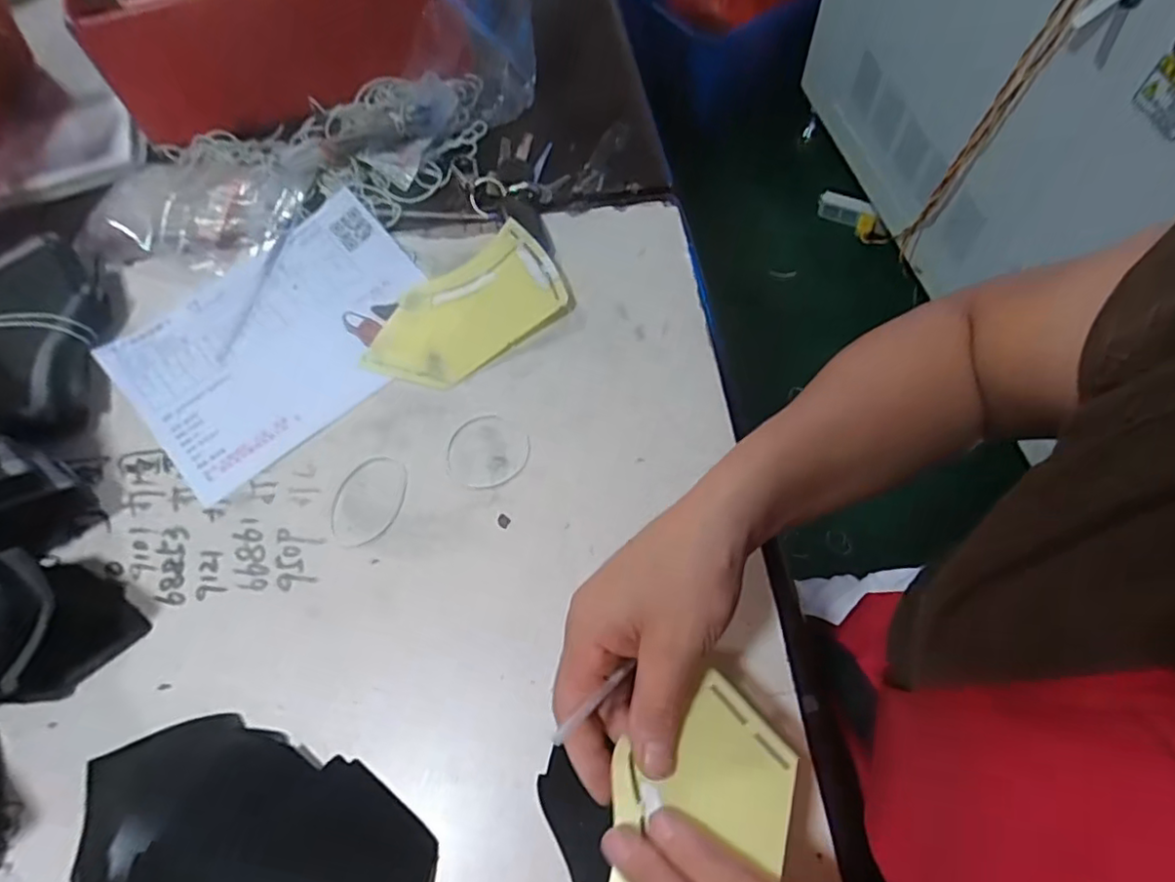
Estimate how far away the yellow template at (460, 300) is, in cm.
43.5
